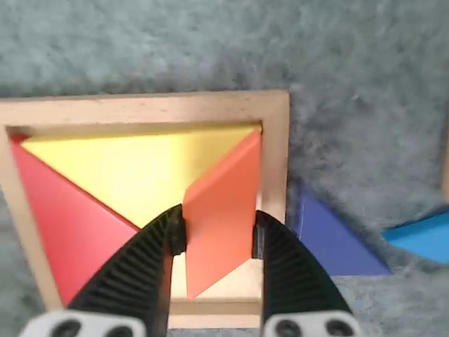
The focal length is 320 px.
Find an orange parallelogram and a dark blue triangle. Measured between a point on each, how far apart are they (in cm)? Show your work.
Orange parallelogram: pixel (221, 206), depth ≈ 11.5 cm
Dark blue triangle: pixel (326, 242), depth ≈ 14.4 cm
Offset in the image plane ≈ 5.1 cm
Depth offset = 14.4 − 11.5 = 2.9 cm
Distance = √(offset in the image plane² + depth offset²) = √(5.1² + 2.9²) = 5.9 cm
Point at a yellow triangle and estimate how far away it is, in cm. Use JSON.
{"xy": [134, 165], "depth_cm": 13.1}
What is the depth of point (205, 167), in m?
0.130
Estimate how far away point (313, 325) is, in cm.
7.5
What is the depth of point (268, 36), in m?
0.118
